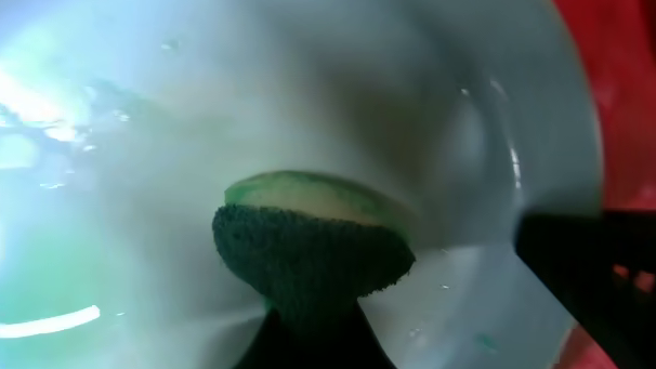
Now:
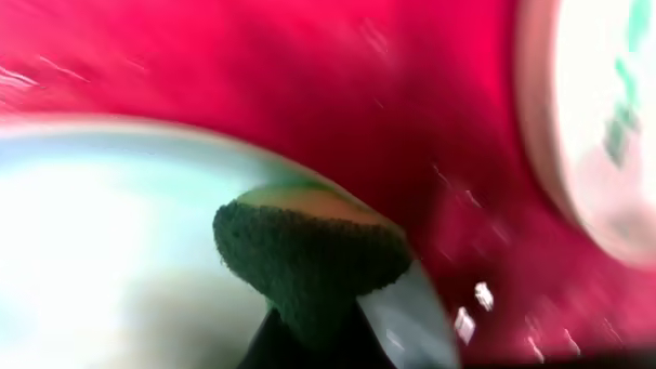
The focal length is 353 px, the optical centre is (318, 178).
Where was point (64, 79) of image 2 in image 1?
moved
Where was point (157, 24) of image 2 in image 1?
out of view
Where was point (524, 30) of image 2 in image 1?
out of view
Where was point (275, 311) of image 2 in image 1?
on the gripper
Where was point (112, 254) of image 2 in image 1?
[180, 108]
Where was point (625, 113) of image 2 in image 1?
out of view
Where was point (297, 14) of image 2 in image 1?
out of view
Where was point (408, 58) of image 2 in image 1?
out of view
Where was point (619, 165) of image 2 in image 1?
out of view
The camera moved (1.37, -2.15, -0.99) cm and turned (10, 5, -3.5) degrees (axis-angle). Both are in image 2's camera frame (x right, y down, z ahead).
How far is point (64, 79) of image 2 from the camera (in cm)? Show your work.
In image 1: it moved, so can't triangulate
Depth ≈ 7.8 cm
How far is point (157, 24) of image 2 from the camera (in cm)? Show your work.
In image 1: out of view, so can't triangulate
Depth ≈ 8.3 cm
